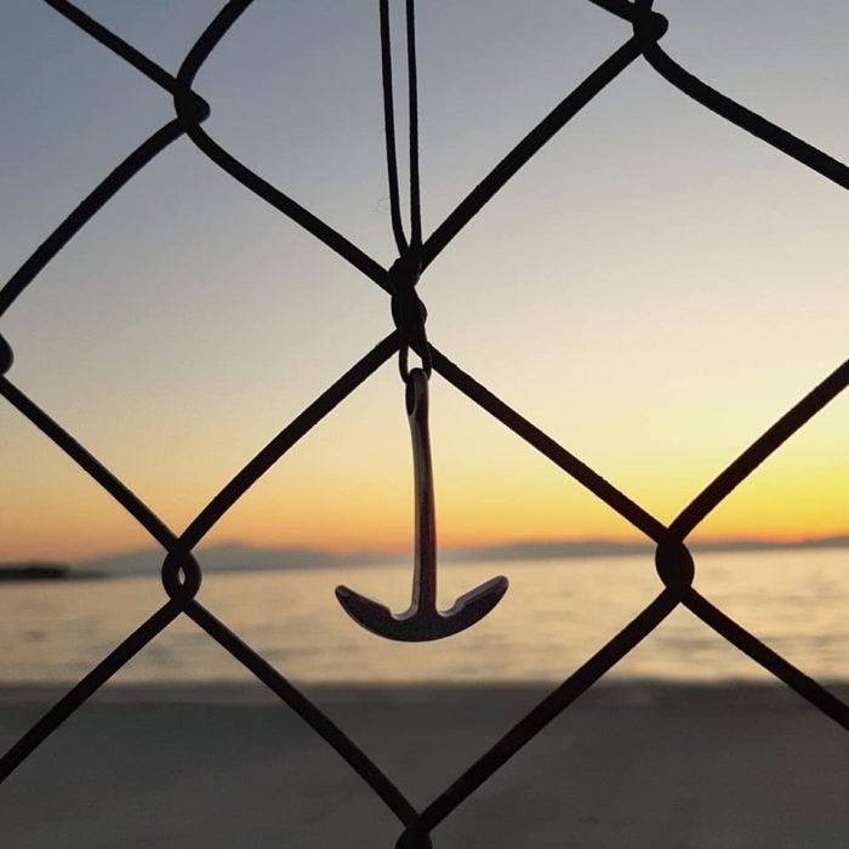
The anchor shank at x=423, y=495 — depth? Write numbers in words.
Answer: two hundred forty-three millimetres
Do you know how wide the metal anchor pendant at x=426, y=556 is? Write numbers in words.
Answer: twenty-two millimetres
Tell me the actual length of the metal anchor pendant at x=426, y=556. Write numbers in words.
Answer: thirty-six millimetres
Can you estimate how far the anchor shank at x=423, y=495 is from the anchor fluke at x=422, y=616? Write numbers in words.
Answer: sixteen millimetres
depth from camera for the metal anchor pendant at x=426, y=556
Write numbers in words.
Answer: two hundred forty-four millimetres
